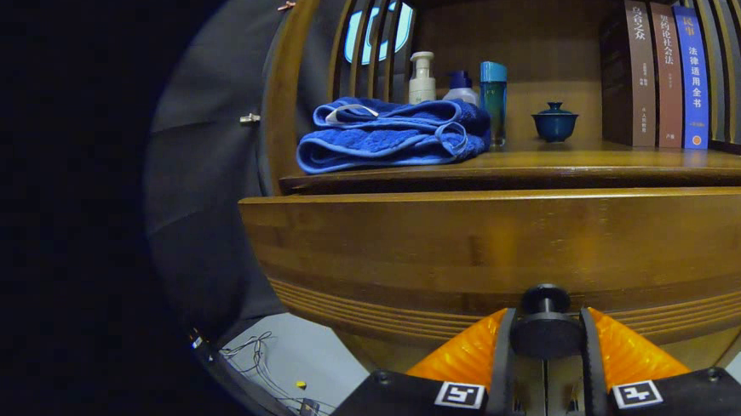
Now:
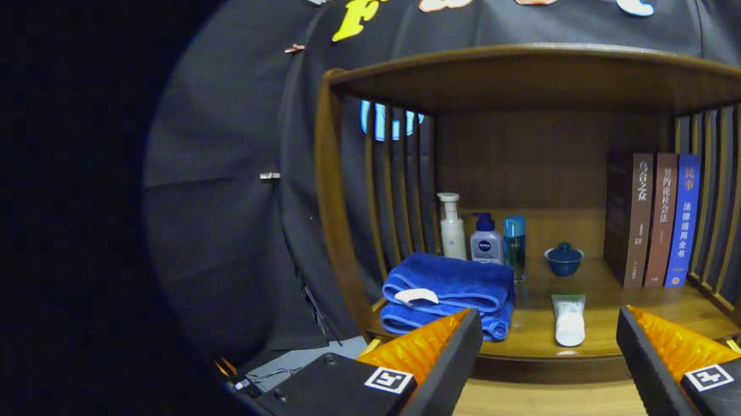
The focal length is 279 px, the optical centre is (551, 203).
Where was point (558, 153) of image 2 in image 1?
[546, 30]
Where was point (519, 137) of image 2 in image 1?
[505, 18]
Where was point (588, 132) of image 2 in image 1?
[577, 12]
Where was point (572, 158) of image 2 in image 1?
[561, 34]
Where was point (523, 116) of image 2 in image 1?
[509, 1]
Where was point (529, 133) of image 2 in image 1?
[515, 14]
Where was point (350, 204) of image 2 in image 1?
hidden
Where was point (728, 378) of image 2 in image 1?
on the gripper
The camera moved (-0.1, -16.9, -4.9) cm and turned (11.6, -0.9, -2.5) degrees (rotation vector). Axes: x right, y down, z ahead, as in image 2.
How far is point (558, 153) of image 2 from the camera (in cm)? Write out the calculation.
Match in image 1: (546, 30)
Lens distortion: too large to triangulate
Depth ≈ 55.5 cm
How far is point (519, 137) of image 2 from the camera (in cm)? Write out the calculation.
Match in image 1: (505, 18)
Lens distortion: too large to triangulate
Depth ≈ 55.0 cm
